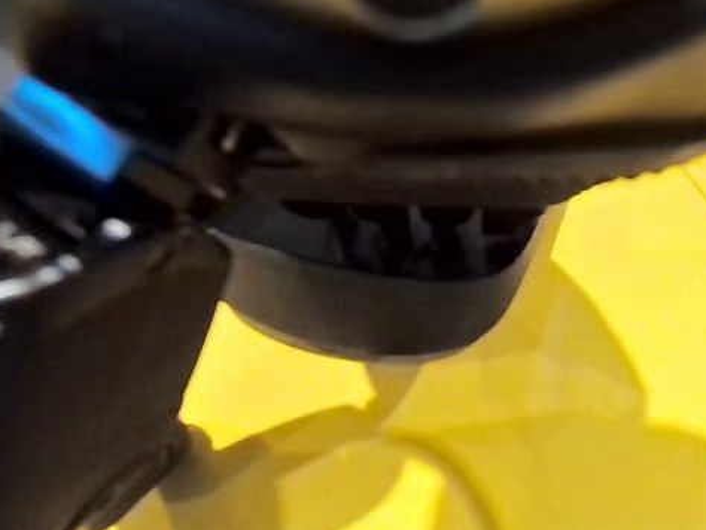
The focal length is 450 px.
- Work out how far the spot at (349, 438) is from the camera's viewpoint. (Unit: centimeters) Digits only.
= 10.4
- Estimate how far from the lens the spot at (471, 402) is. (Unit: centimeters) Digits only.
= 11.2
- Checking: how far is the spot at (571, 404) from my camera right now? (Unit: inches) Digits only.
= 4.8
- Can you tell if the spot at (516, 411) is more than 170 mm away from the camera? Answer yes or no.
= No
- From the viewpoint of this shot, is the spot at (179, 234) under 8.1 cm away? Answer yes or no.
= Yes
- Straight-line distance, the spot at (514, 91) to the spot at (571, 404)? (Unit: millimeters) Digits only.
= 103
